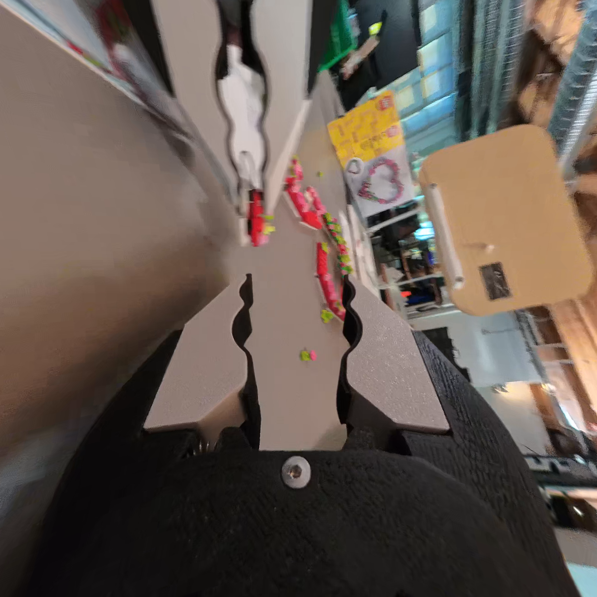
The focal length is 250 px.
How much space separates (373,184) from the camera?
24.50 inches

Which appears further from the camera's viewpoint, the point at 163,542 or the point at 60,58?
the point at 60,58

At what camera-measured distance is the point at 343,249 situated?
0.399 m

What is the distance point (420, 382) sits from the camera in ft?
0.239

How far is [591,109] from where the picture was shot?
8.261ft

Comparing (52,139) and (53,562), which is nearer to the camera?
(53,562)

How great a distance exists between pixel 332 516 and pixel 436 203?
0.553m

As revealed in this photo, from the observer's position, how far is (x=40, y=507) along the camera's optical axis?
0.238ft

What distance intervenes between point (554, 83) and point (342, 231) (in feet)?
20.705

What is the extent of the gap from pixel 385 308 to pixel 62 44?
0.582 feet

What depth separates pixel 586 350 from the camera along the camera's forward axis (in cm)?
474.7

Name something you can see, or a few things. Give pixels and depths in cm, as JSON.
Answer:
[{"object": "wooden chair", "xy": [500, 210], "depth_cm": 47.9}, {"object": "yellow lego box", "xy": [371, 142], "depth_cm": 55.2}, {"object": "table", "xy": [97, 226], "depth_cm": 10.3}]

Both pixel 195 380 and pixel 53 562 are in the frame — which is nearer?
pixel 53 562

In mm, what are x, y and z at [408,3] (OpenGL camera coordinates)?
(1821, 4895, -4162)

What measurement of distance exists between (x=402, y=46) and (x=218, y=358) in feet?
22.163

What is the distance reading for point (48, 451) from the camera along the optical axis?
76 mm

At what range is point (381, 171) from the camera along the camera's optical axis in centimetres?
59.6

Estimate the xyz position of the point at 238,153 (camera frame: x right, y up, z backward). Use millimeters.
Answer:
(-50, 123, -212)
